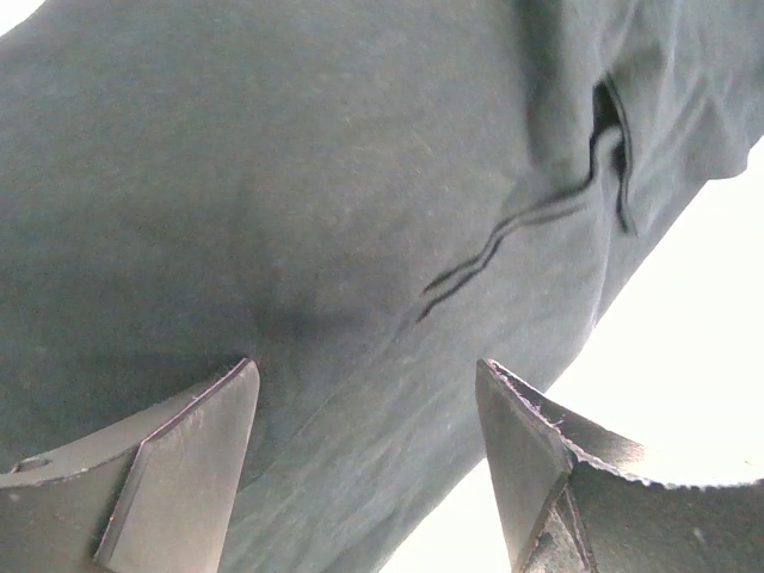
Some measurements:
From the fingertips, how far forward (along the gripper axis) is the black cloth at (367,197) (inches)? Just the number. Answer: 1.8
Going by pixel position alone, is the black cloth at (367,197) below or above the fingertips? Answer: above
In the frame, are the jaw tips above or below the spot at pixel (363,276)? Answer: below
